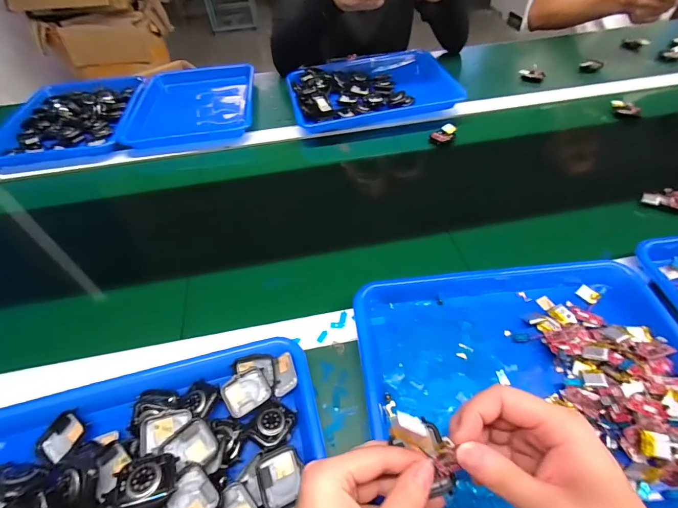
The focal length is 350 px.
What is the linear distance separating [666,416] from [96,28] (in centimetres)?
206.8

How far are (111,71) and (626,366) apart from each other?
6.740 ft

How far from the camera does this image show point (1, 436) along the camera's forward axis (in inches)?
13.30

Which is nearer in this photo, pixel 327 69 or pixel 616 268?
pixel 616 268

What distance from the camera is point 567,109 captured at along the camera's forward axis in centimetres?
98.4

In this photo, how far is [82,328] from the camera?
2.257 feet

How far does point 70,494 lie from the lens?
282 mm

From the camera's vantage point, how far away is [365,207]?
1.065 metres

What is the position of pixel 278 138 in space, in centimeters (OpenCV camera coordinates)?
(-11.6, -22.0, 67.1)

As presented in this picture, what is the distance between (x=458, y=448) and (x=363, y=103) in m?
0.627

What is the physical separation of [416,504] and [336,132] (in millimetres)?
599

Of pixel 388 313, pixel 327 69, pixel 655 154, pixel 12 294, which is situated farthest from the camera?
pixel 655 154

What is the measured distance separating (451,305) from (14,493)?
1.443 feet

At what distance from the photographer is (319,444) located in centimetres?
30.8

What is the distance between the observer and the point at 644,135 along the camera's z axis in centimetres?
143.6

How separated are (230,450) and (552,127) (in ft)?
3.894

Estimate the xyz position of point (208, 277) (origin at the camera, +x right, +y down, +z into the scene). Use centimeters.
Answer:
(-34.7, 6.3, 93.4)

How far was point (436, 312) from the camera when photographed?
41.1 cm

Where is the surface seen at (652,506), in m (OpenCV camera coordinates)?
(0.264, 0.213, 0.296)

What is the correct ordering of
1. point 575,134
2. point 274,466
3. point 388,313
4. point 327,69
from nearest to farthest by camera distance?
point 274,466 → point 388,313 → point 327,69 → point 575,134

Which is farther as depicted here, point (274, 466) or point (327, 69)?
point (327, 69)

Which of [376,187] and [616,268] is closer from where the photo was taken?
[616,268]

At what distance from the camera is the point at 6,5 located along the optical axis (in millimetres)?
1392
